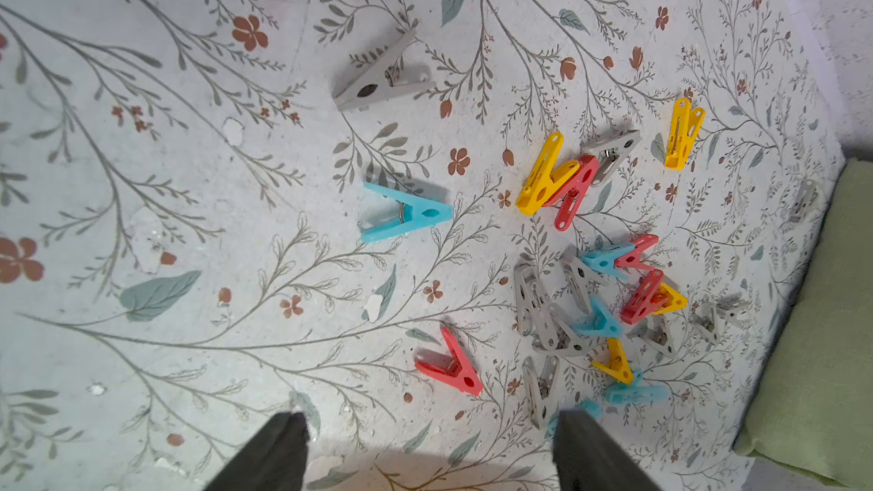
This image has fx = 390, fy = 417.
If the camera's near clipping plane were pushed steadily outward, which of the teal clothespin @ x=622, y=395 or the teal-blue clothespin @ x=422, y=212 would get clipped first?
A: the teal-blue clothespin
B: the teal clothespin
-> A
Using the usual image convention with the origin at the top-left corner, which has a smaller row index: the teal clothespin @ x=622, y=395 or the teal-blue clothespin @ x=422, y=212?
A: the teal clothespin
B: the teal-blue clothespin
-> B
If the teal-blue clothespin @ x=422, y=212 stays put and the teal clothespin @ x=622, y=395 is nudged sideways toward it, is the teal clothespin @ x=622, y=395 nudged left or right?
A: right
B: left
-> B
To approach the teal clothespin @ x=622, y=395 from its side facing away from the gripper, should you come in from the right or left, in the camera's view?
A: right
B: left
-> A
